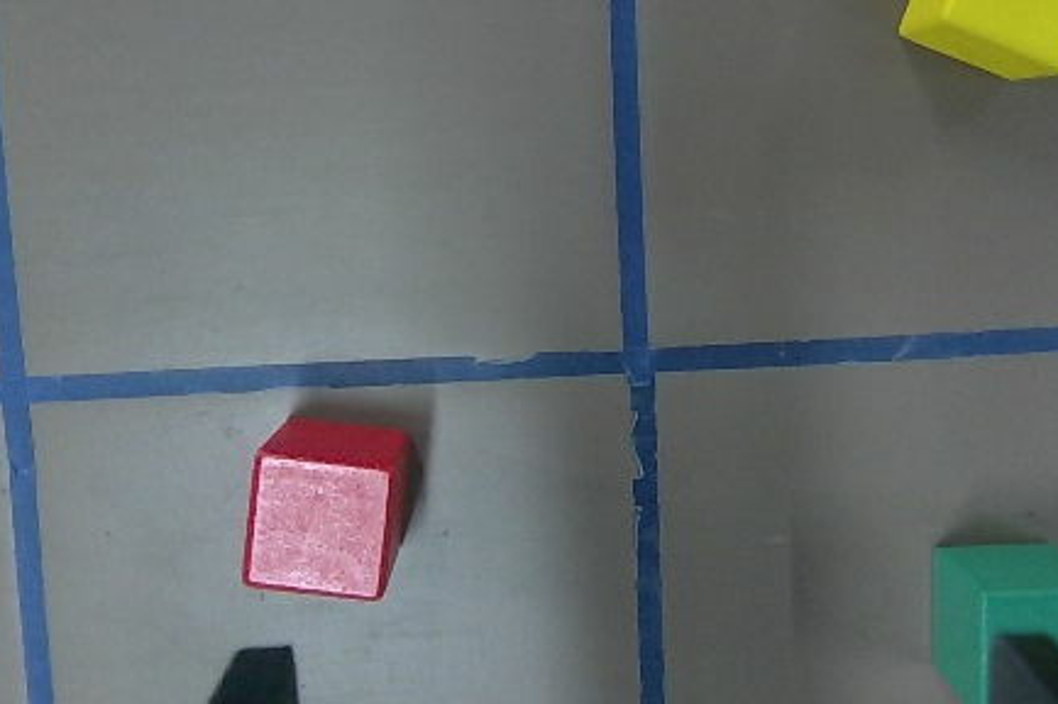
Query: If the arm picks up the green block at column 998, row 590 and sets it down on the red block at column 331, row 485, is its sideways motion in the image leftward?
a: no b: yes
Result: b
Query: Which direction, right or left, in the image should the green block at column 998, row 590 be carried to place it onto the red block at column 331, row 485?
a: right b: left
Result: b
